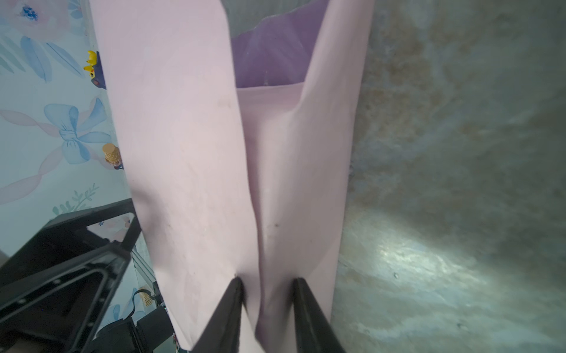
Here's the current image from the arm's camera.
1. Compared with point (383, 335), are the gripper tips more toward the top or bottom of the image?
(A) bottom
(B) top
(B)
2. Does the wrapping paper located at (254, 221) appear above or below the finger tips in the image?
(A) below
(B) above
(B)
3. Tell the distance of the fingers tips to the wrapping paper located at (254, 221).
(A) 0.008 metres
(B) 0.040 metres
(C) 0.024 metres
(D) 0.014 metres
(B)
